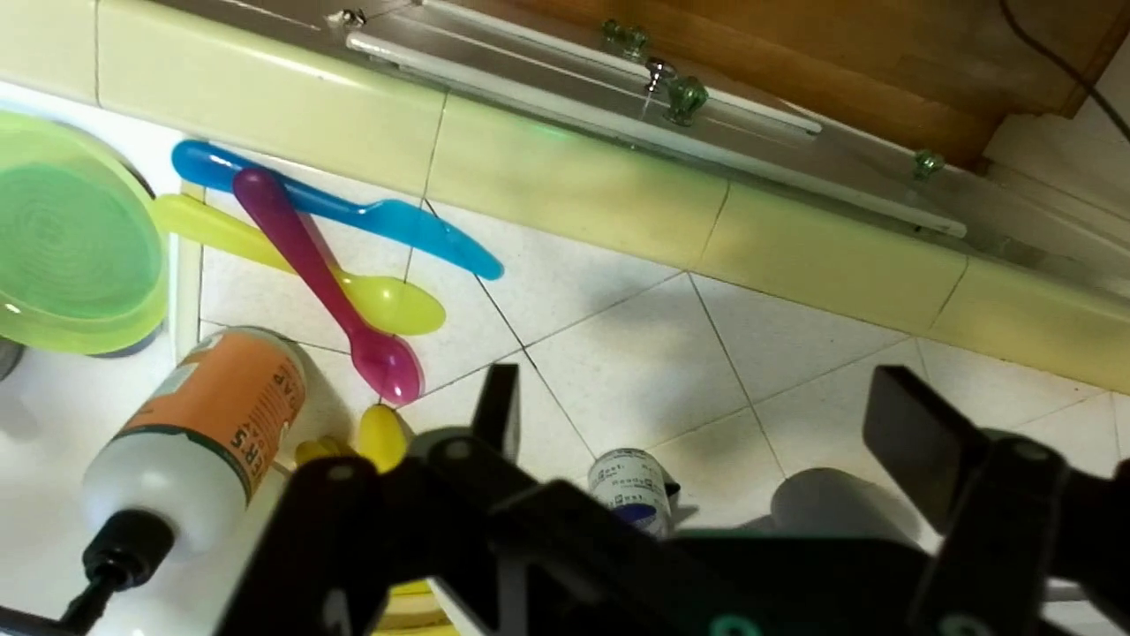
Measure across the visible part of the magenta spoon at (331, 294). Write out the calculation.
True size: about 15.6 cm
Edges: (236, 175), (415, 398)
Apparent size = sqrt((415 - 236)^2 + (398 - 175)^2) = 286 px
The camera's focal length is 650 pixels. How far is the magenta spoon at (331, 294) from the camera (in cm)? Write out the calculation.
Depth = focal length * true size / apparent size = 650 * 15.6 / 286 = 35.5 cm
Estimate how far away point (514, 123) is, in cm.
32.4
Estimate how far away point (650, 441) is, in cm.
43.3
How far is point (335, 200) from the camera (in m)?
0.34
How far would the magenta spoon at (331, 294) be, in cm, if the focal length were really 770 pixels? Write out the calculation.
Depth = focal length * true size / apparent size = 770 * 15.6 / 286 = 42.0 cm
